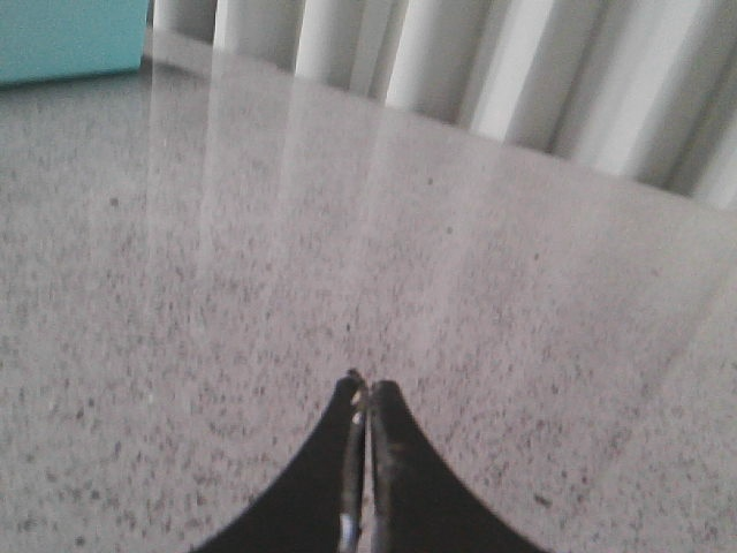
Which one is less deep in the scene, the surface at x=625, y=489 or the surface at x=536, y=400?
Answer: The surface at x=625, y=489
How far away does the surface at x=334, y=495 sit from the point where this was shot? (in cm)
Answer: 7.3 centimeters
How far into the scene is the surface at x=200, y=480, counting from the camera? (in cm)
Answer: 17.1 centimeters
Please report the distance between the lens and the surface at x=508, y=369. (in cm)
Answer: 25.5 centimeters
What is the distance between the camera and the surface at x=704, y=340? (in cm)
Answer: 32.0 centimeters
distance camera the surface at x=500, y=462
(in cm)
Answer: 20.5 centimeters
